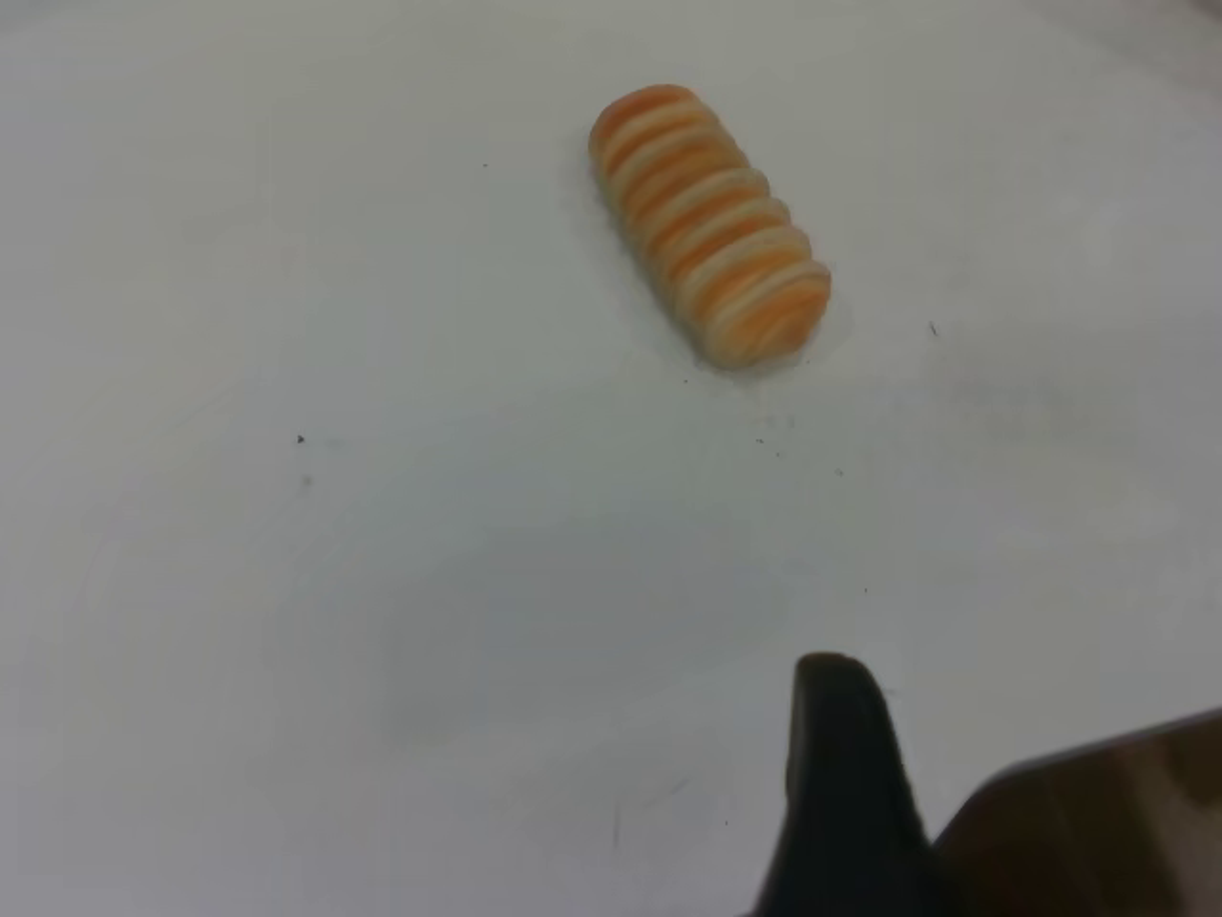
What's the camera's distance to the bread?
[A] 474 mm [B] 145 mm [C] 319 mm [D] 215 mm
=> A
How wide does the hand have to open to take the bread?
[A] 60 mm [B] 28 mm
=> A
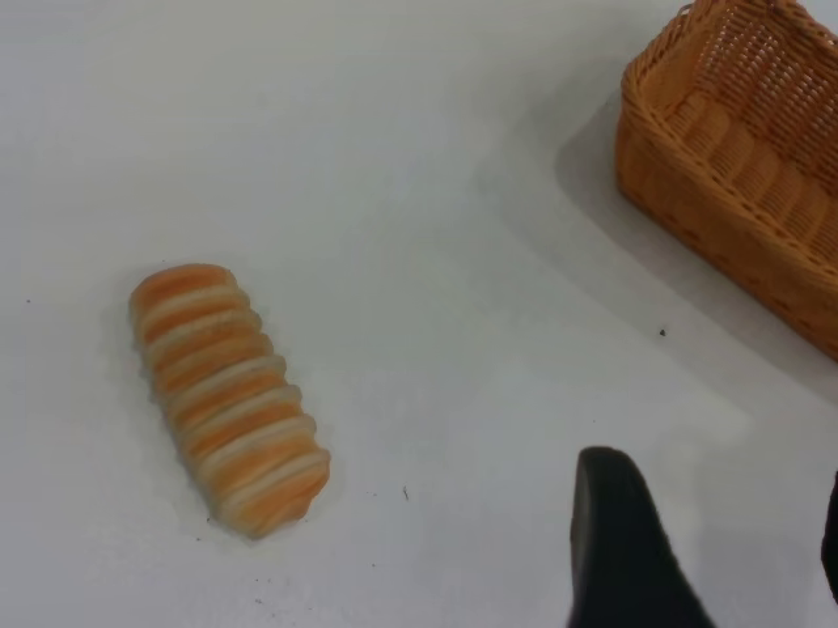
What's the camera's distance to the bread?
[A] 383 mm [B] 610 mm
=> A
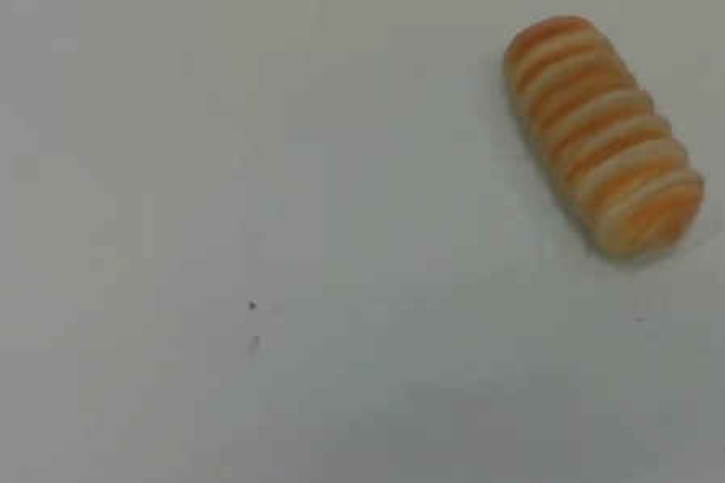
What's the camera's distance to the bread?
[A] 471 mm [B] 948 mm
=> A
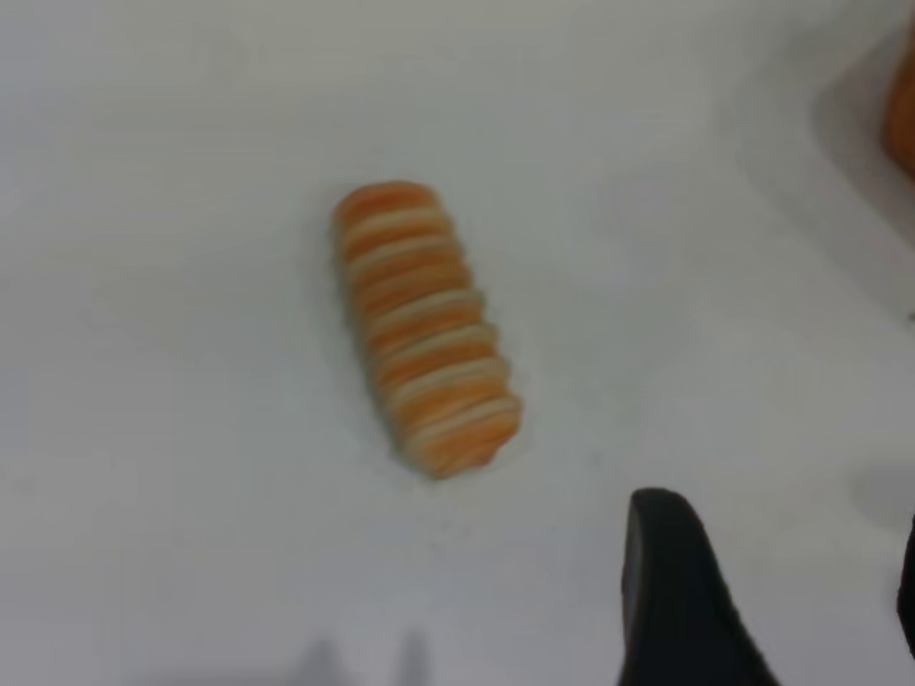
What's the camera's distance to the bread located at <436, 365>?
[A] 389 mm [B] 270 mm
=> A
